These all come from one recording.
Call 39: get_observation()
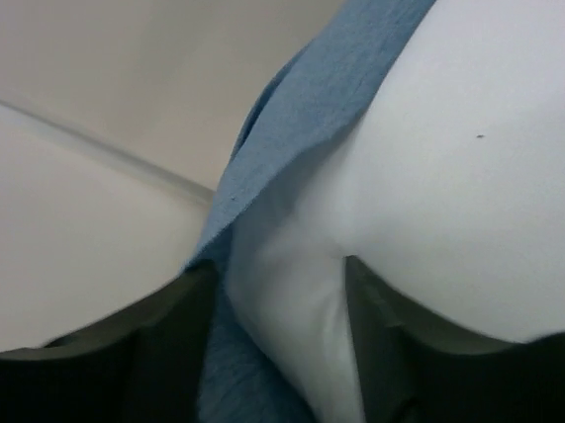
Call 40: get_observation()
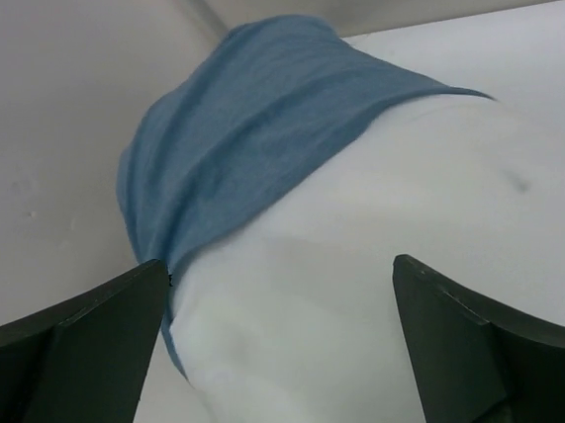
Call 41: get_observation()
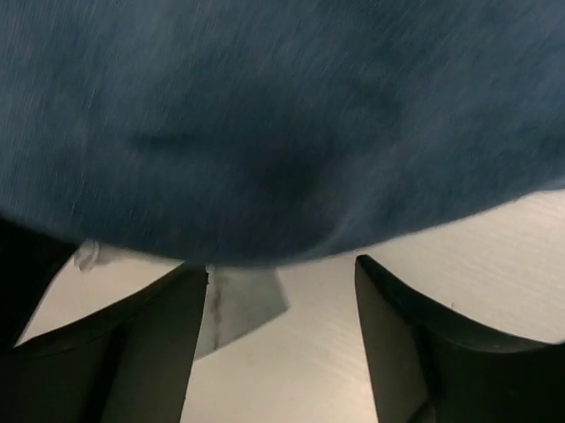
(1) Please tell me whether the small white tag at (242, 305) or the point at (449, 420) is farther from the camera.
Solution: Looks like the small white tag at (242, 305).
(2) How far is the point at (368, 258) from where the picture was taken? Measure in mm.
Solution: The depth is 138mm.
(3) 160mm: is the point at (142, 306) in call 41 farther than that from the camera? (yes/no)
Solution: No
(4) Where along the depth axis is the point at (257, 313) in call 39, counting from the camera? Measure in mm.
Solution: 153mm or so.
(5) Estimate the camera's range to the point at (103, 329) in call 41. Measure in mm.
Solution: The depth is 83mm.
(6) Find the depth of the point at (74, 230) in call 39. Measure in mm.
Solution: 769mm, roughly.
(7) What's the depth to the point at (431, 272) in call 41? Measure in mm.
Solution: 209mm from the camera.
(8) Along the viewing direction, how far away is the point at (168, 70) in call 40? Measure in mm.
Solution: Around 722mm.
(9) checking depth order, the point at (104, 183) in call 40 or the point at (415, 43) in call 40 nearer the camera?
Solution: The point at (415, 43) in call 40, I think.
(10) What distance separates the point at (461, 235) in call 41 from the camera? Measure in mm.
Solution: About 204mm from the camera.
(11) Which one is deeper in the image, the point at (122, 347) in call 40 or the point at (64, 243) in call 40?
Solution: The point at (64, 243) in call 40, it's more distant.
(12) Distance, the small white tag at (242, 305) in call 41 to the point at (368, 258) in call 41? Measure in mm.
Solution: Looks like 116mm.
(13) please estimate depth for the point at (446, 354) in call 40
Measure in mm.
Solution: That's 97mm.
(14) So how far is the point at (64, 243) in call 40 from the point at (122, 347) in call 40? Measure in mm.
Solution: Approximately 626mm.
